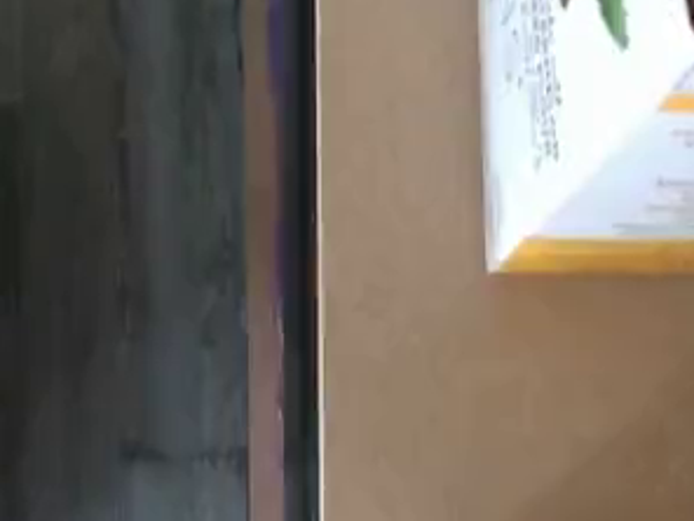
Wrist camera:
Operator: what is distance of the surface at (x=273, y=409) to the camera
Robot: ~0.910 meters
Operator: what is distance of the surface at (x=313, y=38) to the camera
Robot: ~0.268 meters
Operator: what is distance of the surface at (x=498, y=174) to the camera
Robot: ~0.237 meters
Operator: what is distance of the surface at (x=671, y=217) to the camera
Robot: ~0.209 meters
Operator: what is distance of the surface at (x=226, y=508) to the camera
Robot: ~0.973 meters
Operator: what is distance of the surface at (x=516, y=8) to the camera
Robot: ~0.214 meters
Operator: Can you tell how far the surface at (x=531, y=327) is from the camera?
Robot: ~0.247 meters
